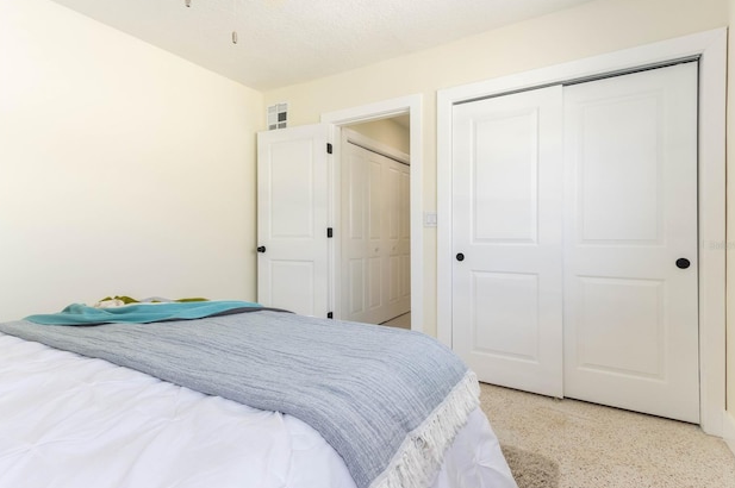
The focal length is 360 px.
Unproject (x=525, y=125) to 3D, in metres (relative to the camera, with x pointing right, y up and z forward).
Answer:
(1.05, 0.79, 2.38)

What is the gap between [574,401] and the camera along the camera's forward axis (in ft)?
7.33

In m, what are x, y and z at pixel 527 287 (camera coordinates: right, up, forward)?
(1.06, -0.29, 2.37)

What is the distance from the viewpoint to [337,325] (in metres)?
1.42

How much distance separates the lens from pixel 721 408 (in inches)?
71.7

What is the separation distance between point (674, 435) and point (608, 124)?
1745mm

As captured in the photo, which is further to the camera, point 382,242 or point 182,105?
point 382,242

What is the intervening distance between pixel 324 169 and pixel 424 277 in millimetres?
1294

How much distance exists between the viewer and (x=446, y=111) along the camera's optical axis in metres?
2.62

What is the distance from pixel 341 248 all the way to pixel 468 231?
4.00ft

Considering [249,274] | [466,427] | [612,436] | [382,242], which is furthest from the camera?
[382,242]

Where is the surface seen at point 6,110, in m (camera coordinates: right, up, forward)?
(-2.02, 0.75, 2.03)

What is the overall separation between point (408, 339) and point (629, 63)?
2.11 m

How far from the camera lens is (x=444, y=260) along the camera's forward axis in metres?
2.63

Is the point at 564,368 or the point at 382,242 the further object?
the point at 382,242

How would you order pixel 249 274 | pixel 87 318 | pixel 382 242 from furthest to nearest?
1. pixel 382 242
2. pixel 249 274
3. pixel 87 318

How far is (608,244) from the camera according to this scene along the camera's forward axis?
216 cm

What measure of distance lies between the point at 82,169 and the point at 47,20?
88cm

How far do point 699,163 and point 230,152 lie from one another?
3.35 metres

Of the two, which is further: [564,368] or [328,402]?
[564,368]

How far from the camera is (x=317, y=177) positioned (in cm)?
319

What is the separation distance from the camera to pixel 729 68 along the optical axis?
5.87ft

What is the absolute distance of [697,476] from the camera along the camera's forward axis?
1507mm
